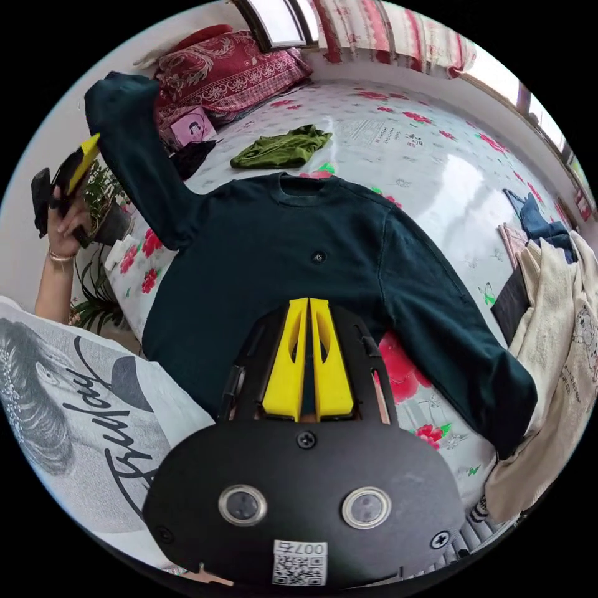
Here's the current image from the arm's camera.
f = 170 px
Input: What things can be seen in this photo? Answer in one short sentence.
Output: In view are a gripper with yellow jaws, a hand with a second yellow-tipped device, a dark sweater, a green cloth, other folded clothes, a floral cover, a red patterned bundle, plants, curtains and part of a person in a printed white shirt.
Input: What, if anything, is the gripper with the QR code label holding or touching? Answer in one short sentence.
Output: Its yellow jaws look closed with nothing clearly held between them, though they are over the dark sweater and may be touching it.
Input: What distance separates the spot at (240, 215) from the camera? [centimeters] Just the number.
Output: 36.7
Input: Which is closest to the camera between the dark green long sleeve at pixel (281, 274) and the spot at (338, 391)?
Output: spot at (338, 391)
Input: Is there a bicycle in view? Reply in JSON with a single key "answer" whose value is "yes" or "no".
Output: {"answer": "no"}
